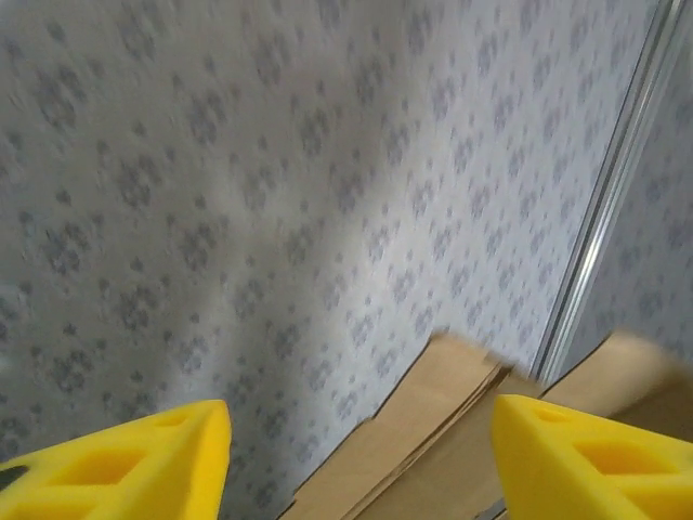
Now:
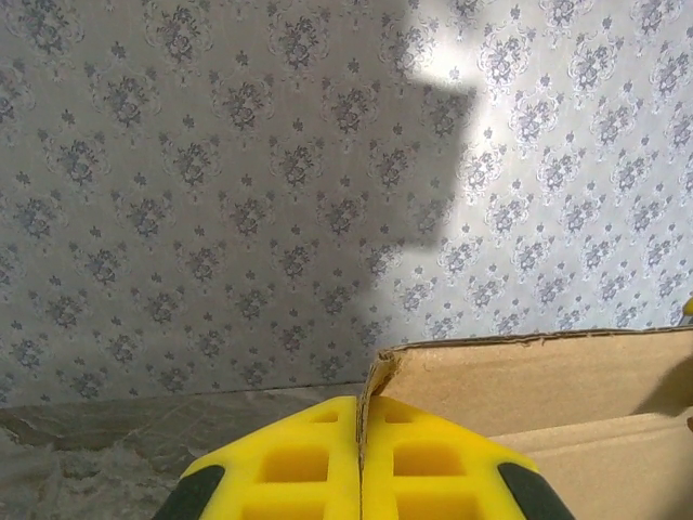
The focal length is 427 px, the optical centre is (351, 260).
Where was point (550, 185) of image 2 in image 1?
[418, 332]
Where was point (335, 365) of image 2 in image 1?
out of view
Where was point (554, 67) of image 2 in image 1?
[416, 245]
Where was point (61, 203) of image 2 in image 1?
out of view
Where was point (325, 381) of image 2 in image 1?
out of view
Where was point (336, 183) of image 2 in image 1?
[232, 363]
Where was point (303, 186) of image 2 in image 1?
[199, 372]
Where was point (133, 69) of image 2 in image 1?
[2, 287]
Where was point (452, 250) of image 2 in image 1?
[341, 400]
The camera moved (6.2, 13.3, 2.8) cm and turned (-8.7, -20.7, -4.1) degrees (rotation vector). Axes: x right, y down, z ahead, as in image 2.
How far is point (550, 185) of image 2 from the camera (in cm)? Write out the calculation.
Match in image 1: (418, 332)
Lens distortion: small
With the camera's turn undone = (418, 332) rotated by (8.7, 20.7, 4.1) degrees = (587, 282)
Parallax in y = 282 - 185 = 97 px
Pixels from centre = 282 - 260 = 22 px
Depth = (focal length * move down - pixels from centre * move ahead) / parallax = (427 * 13.3 - 22 * 2.8) / 97 = (5679.1 - 61.6) / 97 = 5617.5 / 97 = 57.9 cm
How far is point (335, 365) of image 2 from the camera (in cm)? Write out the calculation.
Match in image 1: out of view, so can't triangulate
Depth by eye ≈ 66.6 cm
